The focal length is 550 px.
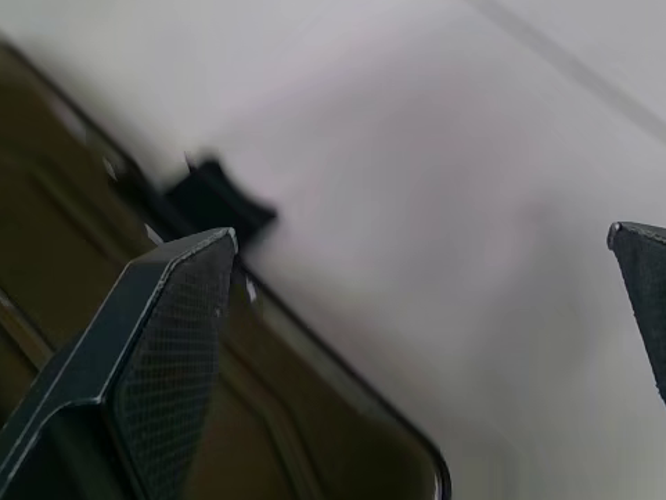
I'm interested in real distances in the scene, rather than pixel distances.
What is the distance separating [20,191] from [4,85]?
4.1 cm

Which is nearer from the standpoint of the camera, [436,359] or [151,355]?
[151,355]

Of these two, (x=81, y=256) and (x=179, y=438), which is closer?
(x=179, y=438)

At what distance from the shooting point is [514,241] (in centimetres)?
15.0

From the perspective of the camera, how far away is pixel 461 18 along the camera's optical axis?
188 millimetres

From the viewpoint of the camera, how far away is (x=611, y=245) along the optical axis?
0.333ft

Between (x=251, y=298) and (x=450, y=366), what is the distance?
2.18 inches

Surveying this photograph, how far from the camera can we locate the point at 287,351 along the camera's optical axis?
143 mm

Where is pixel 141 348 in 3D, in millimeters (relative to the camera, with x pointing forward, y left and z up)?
(65, 22, -11)

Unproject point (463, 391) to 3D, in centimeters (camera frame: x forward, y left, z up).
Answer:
(13.1, -3.1, -3.4)

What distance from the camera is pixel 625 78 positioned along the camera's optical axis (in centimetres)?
17.6

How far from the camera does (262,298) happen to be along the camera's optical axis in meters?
0.149

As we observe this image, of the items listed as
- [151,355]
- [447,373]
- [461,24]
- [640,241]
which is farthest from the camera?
[461,24]

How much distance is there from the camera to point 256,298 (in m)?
0.150

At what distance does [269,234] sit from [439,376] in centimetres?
6.1

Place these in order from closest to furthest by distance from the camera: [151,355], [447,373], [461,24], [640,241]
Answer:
[151,355], [640,241], [447,373], [461,24]

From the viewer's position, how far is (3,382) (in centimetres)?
15.0

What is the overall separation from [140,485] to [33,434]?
1.5 cm

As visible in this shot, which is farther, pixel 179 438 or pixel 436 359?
pixel 436 359

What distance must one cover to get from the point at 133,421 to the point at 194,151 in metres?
0.116

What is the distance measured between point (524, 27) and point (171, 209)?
0.443 ft

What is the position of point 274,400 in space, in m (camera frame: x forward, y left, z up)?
(0.137, 0.014, -0.037)

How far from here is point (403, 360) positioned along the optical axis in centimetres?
13.8
